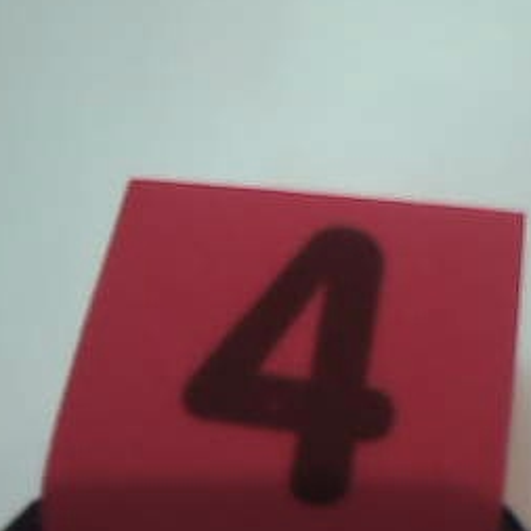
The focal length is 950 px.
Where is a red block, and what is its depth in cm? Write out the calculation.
Location: (282, 445)
Opposite edges: (61, 407), (505, 446)
Size in pixels = sqrt((505 - 61)**2 + (446 - 407)**2) = 446 px
Real size ~ 4.6 cm
Distance = focal length * real size / size in pixels = 950 * 4.6 / 446 = 9.8 cm
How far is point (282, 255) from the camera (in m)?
0.11
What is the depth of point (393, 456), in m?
0.10
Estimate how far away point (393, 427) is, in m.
0.10
